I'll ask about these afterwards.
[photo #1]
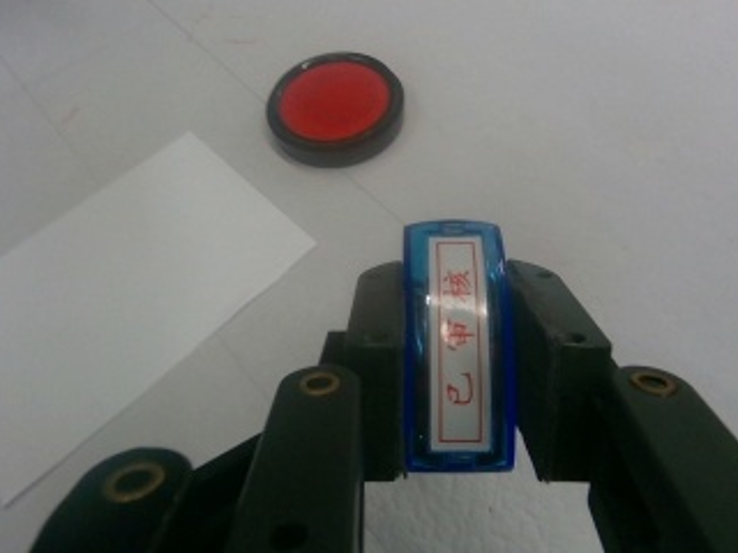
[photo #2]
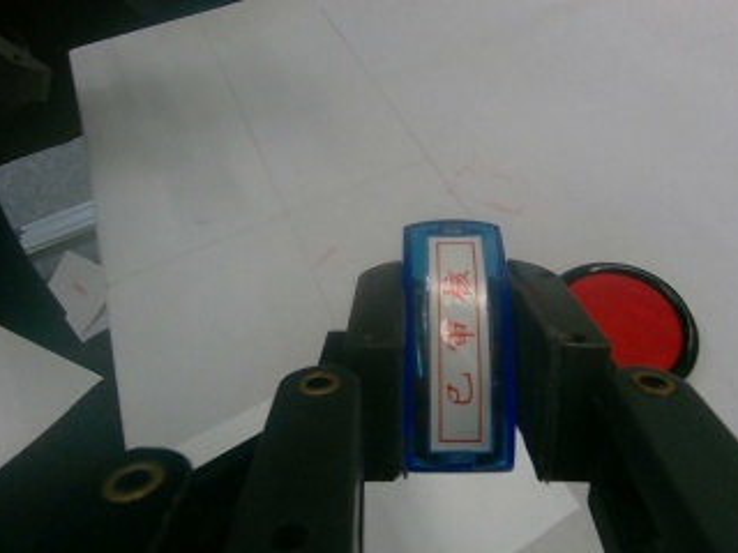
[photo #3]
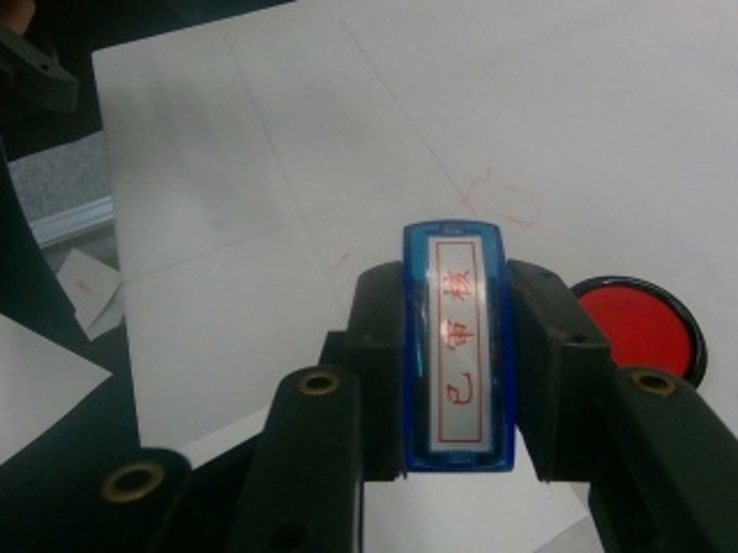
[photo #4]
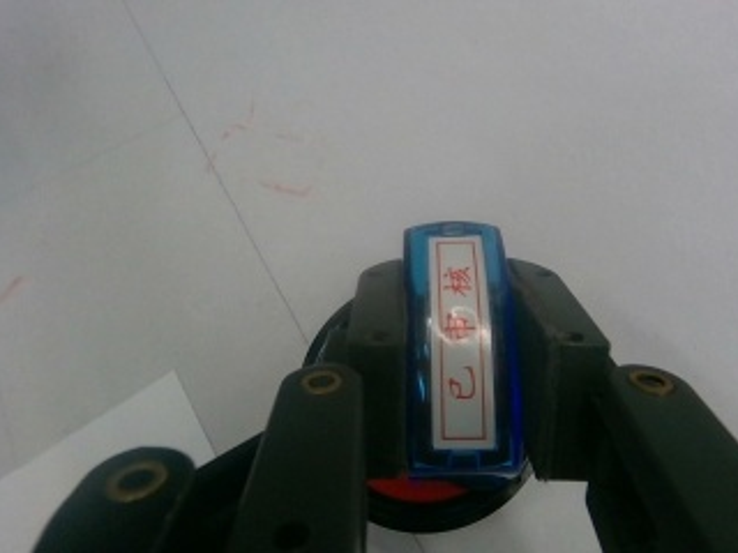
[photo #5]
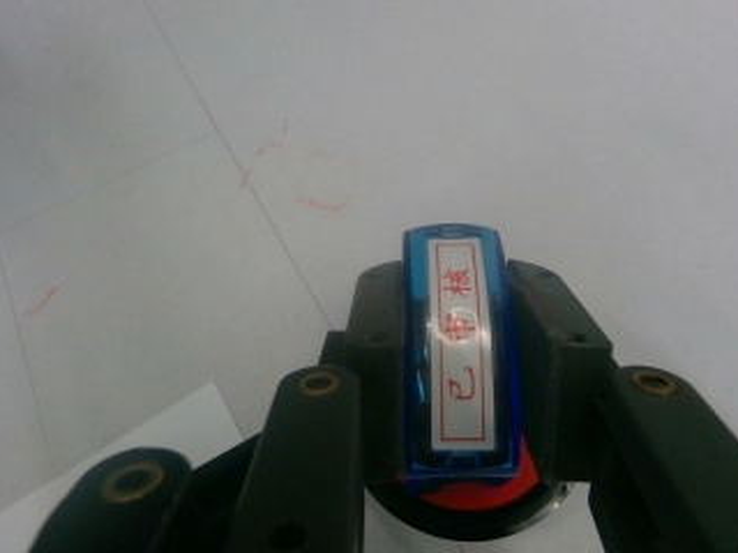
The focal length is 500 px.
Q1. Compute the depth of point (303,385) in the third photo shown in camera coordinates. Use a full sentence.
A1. By my estimate, point (303,385) in the third photo shown is 7cm from the camera.

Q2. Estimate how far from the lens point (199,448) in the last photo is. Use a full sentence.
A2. The picture puts point (199,448) in the last photo at a depth of 15cm.

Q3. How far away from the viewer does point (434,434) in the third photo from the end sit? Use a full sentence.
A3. The z-distance from the camera to point (434,434) in the third photo from the end is 8cm.

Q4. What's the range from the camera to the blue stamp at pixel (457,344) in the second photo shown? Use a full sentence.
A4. The distance from the camera to the blue stamp at pixel (457,344) in the second photo shown is 8cm.

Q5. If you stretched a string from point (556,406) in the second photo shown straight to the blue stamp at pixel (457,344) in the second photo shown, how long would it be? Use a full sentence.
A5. From point (556,406) in the second photo shown to the blue stamp at pixel (457,344) in the second photo shown it is 2cm.

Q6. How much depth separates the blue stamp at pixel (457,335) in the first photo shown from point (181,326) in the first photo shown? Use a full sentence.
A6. Point (181,326) in the first photo shown is farther from the camera than the blue stamp at pixel (457,335) in the first photo shown by 13cm.

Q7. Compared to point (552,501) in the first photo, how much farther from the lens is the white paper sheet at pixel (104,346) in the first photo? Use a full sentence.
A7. The white paper sheet at pixel (104,346) in the first photo is farther from the camera than point (552,501) in the first photo by 5cm.

